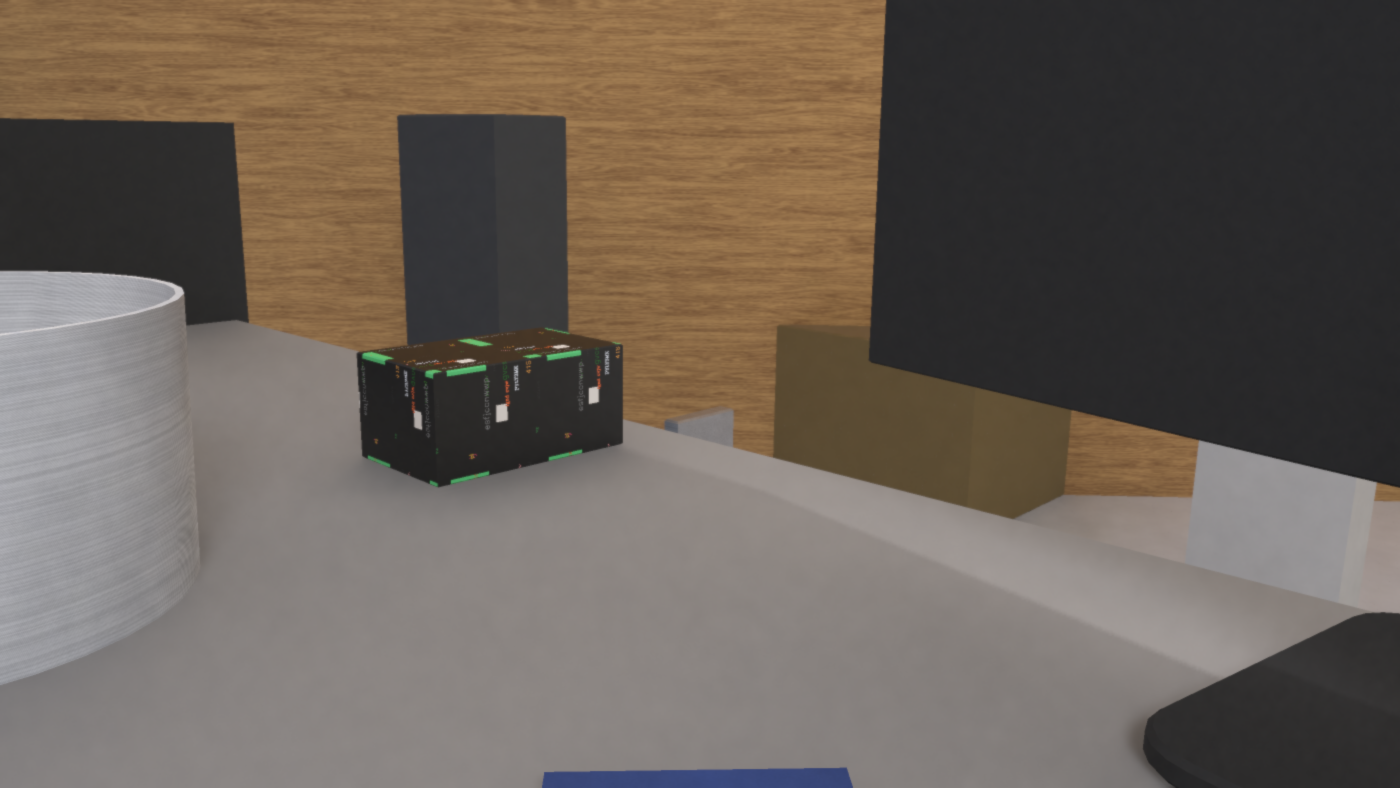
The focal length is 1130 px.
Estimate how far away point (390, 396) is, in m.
0.601
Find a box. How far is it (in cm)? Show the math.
Location: (489, 403)
Edge pixels: (360, 424), (622, 389)
Span in pixels = √((622 - 360)² + (424 - 389)²) = 264 px
Real span ≈ 14.7 cm
Distance = focal length · real span / span in pixels = 1130 · 14.7 / 264 = 62.9 cm
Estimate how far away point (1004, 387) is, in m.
0.452
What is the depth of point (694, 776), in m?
0.311
